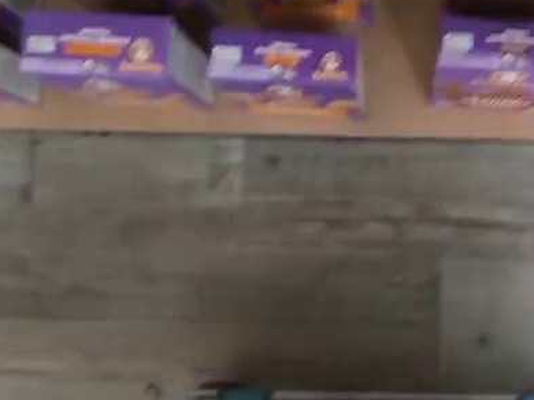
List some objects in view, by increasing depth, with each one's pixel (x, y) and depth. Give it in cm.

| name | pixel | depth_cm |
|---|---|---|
| purple box | [267, 71] | 75.5 |
| purple box | [117, 58] | 76.1 |

